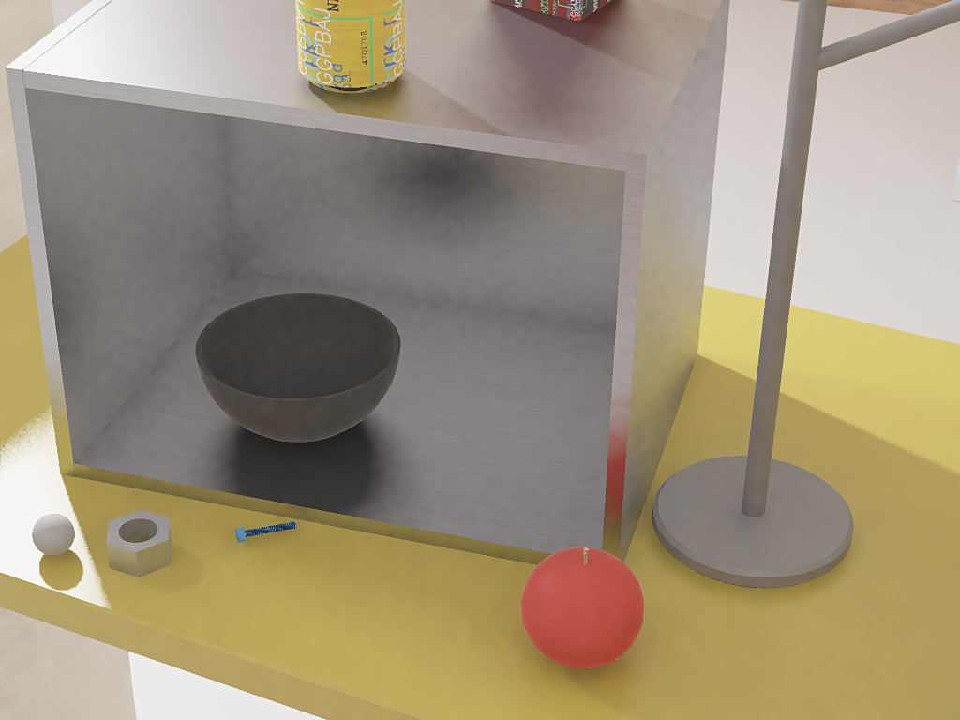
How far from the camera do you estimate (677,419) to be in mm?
1300

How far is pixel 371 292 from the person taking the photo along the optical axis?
4.676ft

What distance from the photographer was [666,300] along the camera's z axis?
1.16 m

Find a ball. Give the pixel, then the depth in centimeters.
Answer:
(53, 534), 114.2 centimeters

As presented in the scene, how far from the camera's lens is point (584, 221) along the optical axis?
1.34m

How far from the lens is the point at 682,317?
1252 mm

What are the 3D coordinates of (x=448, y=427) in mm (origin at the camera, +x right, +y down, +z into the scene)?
(-22, 47, 1267)

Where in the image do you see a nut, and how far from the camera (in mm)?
(139,543), 1138 mm

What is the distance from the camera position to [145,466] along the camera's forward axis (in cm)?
122.3

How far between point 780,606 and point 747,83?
2.81m

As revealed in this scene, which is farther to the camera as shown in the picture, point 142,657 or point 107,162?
point 142,657

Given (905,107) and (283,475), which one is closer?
(283,475)

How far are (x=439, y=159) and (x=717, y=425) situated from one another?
0.28 metres

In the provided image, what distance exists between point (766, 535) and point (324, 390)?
336 millimetres

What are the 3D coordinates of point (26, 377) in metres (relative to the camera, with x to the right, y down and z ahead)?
(-0.334, 0.013, 1.335)

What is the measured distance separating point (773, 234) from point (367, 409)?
0.31m

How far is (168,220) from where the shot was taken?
1312 millimetres

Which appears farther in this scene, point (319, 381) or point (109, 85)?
point (319, 381)

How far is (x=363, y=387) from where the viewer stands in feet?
3.95
